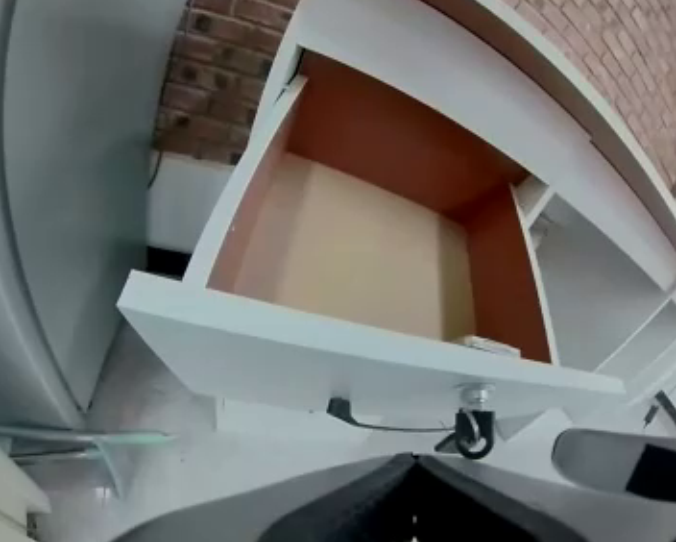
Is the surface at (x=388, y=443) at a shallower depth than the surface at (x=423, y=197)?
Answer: no
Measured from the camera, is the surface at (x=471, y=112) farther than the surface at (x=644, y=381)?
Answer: no
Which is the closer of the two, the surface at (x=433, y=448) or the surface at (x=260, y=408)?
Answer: surface at (x=260, y=408)
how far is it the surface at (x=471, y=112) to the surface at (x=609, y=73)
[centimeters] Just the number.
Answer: 106.2
